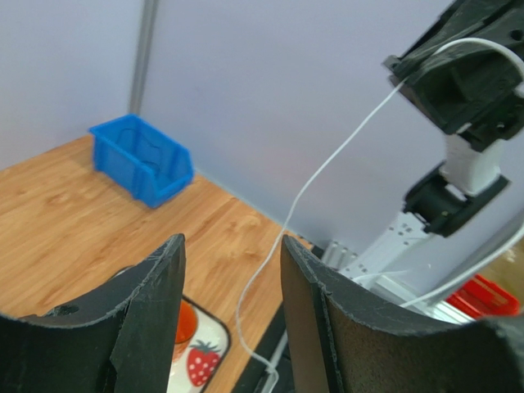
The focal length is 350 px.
Tell me whether the orange mug needs to go down or up in the image to reach the blue bin located at [133, 161].
=> up
Looking from the blue bin located at [133, 161] in the image, is the strawberry-print tray located at [194, 368] up or down?
=> down
Is the blue bin located at [133, 161] broader than 400 millimetres? (Y/N)
=> N
State which way the blue bin located at [133, 161] must move sideways for it to be horizontally centred in the photo.
=> right
